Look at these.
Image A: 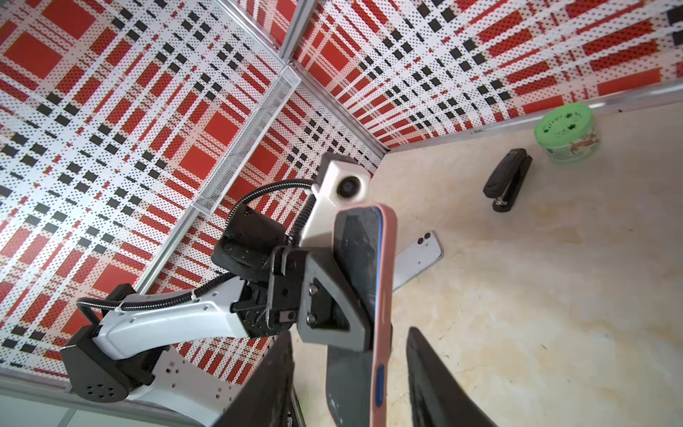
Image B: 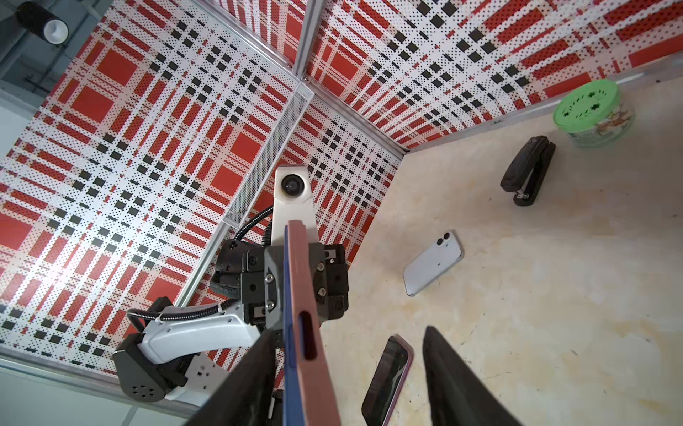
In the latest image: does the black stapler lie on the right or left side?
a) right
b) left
a) right
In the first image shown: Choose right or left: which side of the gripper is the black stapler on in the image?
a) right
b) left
a) right
